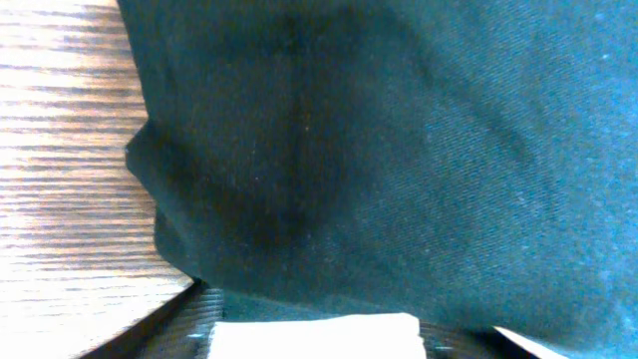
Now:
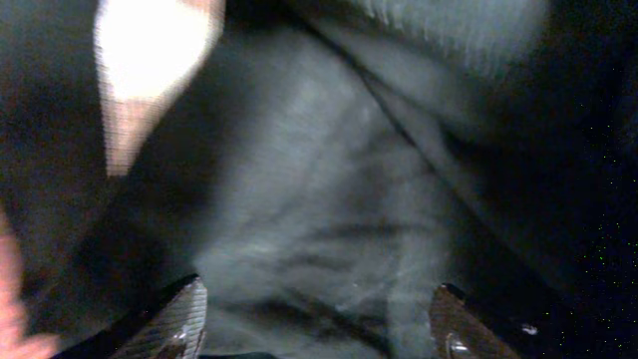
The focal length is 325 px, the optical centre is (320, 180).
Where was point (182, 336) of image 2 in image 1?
on the gripper
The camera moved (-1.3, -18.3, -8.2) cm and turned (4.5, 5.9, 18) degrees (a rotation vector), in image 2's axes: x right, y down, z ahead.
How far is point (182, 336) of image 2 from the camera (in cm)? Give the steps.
Same point in image 1: it moves with the camera, so can't triangulate
Depth by eye ≈ 8.2 cm
